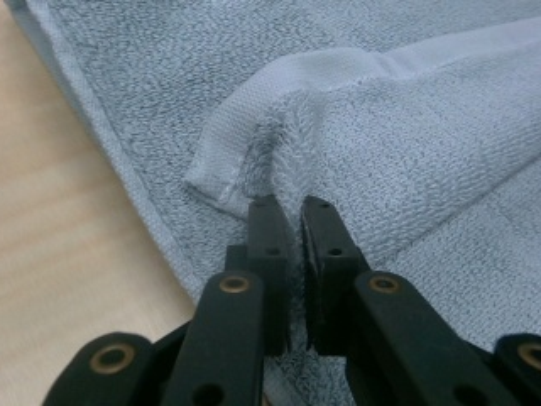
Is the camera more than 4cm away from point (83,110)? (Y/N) Y
